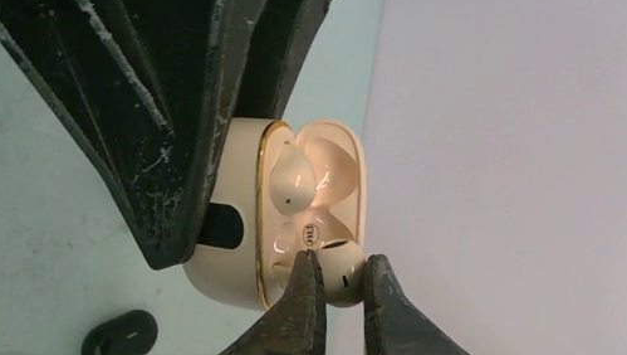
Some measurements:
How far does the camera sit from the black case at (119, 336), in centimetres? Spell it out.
Forty-one centimetres.
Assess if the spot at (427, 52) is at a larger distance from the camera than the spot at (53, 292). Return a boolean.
True
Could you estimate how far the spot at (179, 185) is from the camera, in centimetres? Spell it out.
Fourteen centimetres.
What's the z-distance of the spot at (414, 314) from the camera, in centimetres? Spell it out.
Ten centimetres.
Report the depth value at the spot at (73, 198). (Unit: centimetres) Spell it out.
Forty centimetres.
